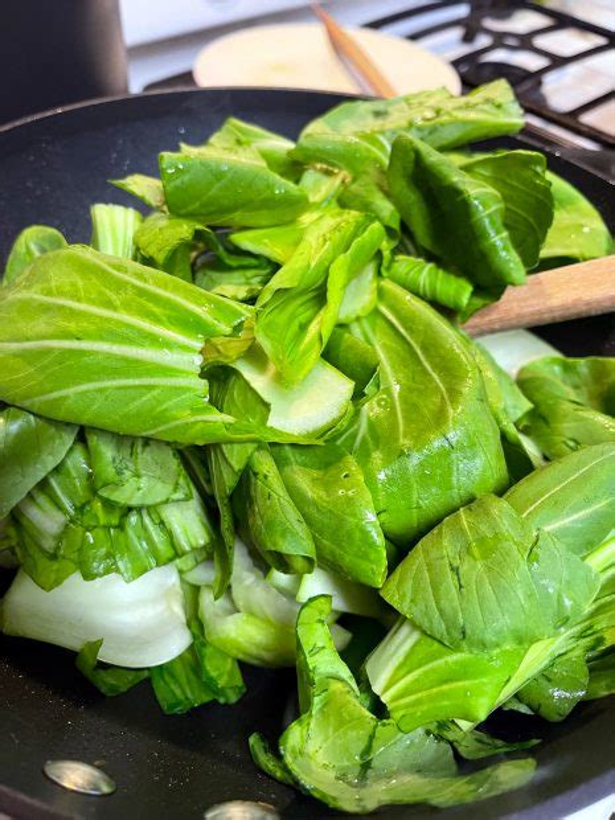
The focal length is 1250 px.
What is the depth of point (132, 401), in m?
0.415
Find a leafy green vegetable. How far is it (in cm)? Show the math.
Location: (422, 418)
Opposite edges: (409, 294), (433, 524)
Span in pixels = sqrt((433 - 409)**2 + (524 - 294)**2) = 231 px
Physical span ~ 8.0 cm
Depth = focal length * physical span / span in pixels = 1250 * 8.0 / 231 = 43.3 cm
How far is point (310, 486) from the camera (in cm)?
42.4
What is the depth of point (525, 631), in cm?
38.7
